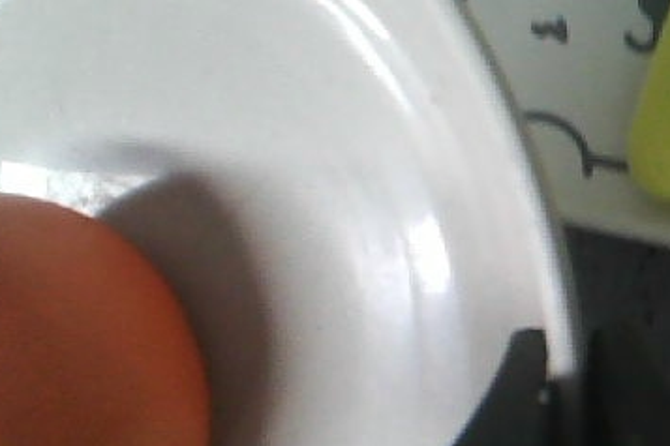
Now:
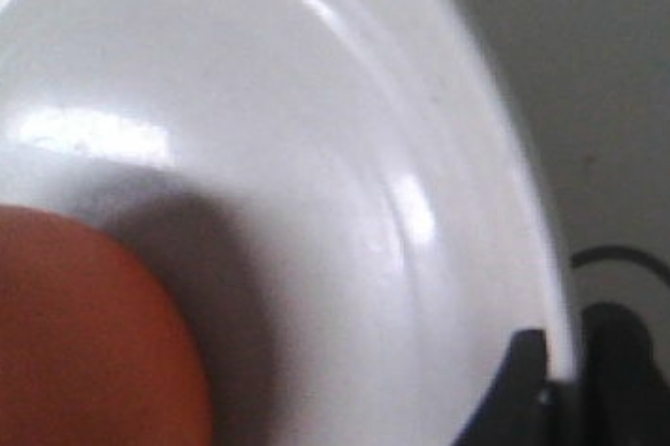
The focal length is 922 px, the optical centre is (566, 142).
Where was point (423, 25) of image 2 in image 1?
moved
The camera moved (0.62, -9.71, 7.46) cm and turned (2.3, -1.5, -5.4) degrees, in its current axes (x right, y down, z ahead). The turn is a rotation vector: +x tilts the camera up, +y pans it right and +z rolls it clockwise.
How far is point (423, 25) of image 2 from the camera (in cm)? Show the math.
In image 1: it moved, so can't triangulate
Depth by eye ≈ 13.1 cm
